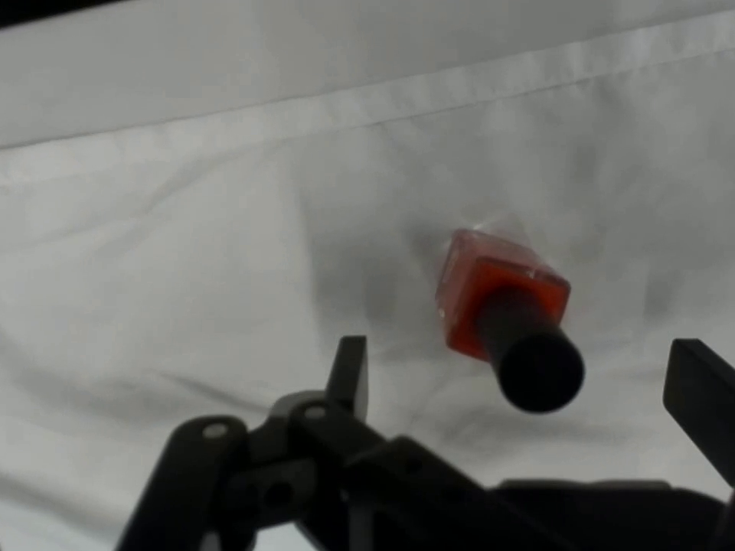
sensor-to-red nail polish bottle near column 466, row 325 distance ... 14.6 centimetres.
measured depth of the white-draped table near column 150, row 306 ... 19.3 centimetres.
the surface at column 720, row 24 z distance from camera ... 16.2 centimetres.
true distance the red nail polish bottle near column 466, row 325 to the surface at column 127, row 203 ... 11.5 centimetres.
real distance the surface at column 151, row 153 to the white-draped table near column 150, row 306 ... 5.0 centimetres.
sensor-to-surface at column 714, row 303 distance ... 18.4 centimetres.
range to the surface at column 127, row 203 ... 18.5 centimetres.
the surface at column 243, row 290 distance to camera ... 19.1 centimetres.
